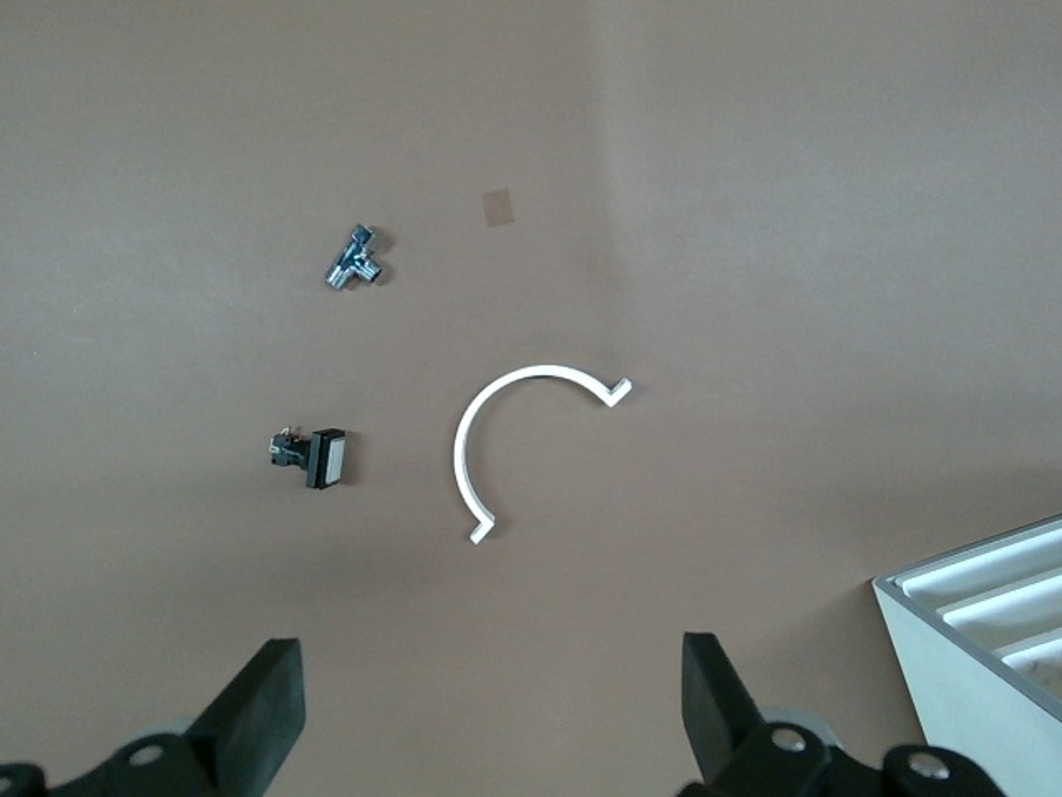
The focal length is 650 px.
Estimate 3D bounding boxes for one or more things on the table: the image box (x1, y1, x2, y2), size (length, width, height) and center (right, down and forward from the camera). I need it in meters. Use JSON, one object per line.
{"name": "white curved plastic piece", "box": [453, 365, 632, 545], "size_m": [0.195, 0.091, 0.022], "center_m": [-0.011, 0.028, 0.570]}

